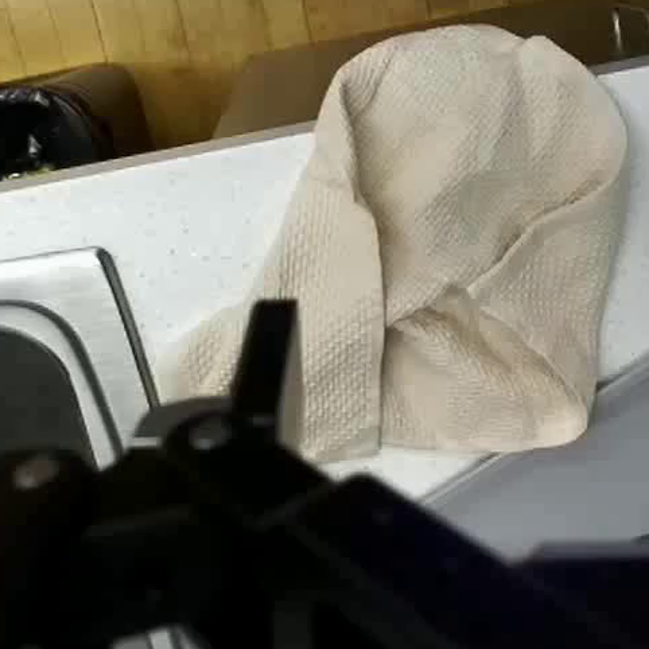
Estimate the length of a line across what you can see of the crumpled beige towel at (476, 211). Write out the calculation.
Actual size ≈ 29.1 cm
Opposite edges: (347, 460), (562, 49)
Size in pixels = sqrt((562 - 347)^2 + (460 - 49)^2) = 464 px
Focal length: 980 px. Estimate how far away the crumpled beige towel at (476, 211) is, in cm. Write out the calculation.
Distance = focal length * actual size / size in pixels = 980 * 29.1 / 464 = 61.5 cm
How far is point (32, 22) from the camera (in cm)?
138.2
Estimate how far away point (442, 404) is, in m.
0.620
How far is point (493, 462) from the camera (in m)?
0.637
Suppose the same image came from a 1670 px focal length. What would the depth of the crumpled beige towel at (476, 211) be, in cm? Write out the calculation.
Distance = focal length * actual size / size in pixels = 1670 * 29.1 / 464 = 104.7 cm
